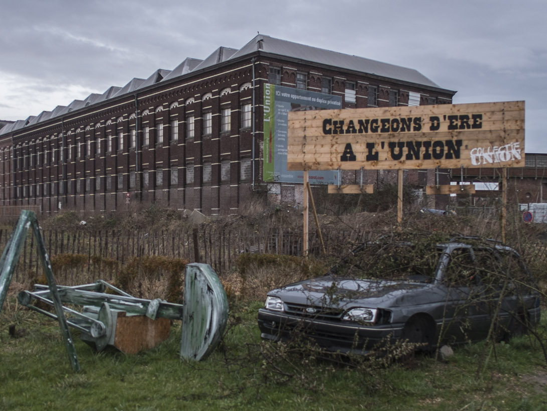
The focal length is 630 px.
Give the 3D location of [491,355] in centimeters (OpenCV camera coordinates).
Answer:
(252, 173, 740)

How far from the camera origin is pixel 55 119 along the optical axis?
210 ft

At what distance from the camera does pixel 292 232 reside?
15366 millimetres

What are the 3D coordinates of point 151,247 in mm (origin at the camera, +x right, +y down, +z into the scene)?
(-2729, 931, 13989)

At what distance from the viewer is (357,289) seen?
22.7 feet

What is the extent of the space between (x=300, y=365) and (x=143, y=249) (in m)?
8.07

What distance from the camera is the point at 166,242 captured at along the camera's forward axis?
13.9 m

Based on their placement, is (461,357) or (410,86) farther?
(410,86)

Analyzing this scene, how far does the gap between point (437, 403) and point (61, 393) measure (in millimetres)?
3377

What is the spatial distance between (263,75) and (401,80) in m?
13.5

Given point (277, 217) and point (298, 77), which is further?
point (298, 77)

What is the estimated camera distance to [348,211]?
3727 cm

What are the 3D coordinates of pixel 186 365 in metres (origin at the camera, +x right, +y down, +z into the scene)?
(-0.92, 1.68, 6.58)

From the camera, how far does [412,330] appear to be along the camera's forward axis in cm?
678

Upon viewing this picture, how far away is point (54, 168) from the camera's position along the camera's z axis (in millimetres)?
65018

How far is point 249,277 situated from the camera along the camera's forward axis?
12210mm

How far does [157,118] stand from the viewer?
164 feet

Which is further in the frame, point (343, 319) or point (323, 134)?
point (323, 134)

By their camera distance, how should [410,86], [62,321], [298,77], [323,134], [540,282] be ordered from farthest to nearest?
[410,86]
[298,77]
[323,134]
[540,282]
[62,321]

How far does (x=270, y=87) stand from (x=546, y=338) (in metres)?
33.7

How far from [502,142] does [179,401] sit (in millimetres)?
9147

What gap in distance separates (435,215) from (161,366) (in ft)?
19.5

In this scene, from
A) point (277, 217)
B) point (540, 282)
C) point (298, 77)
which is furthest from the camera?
point (298, 77)
